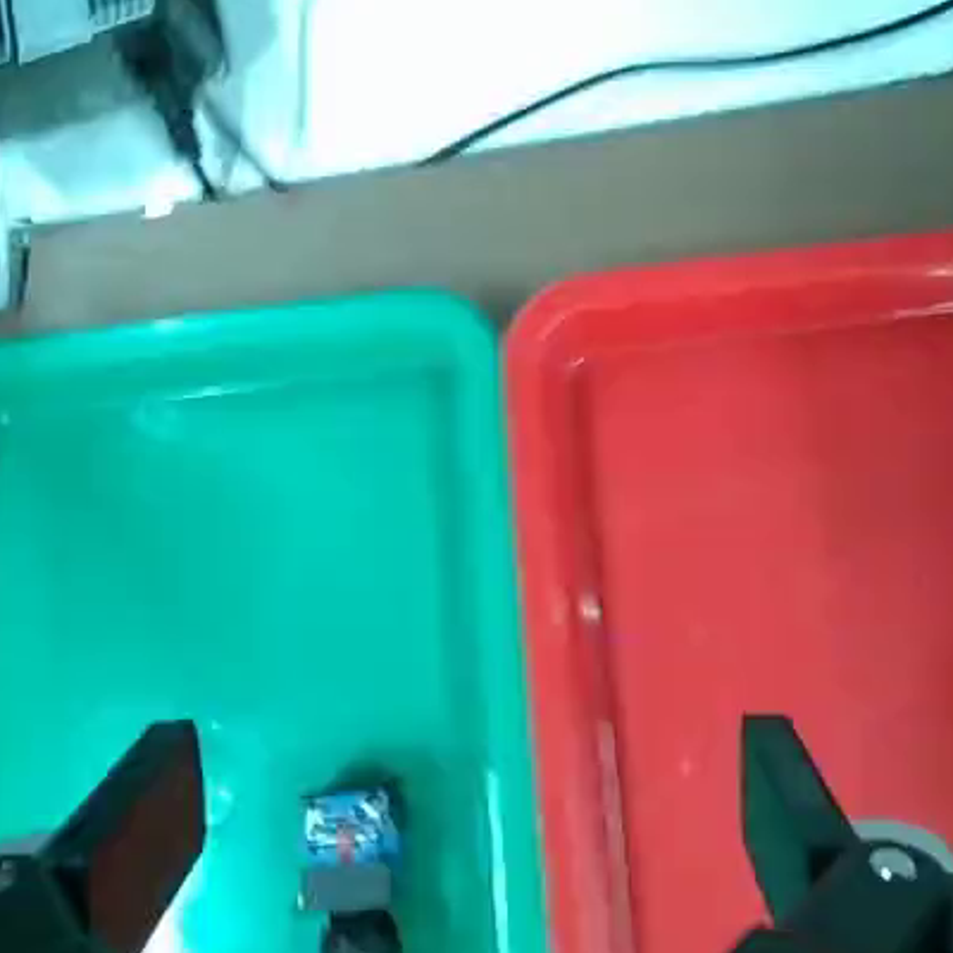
I need to move sideways to line up with the green tray at 232,525, and the move is 4.6 in to the left.
The gap between the jaw tips and the red tray at 877,491 is about 10.0 in.
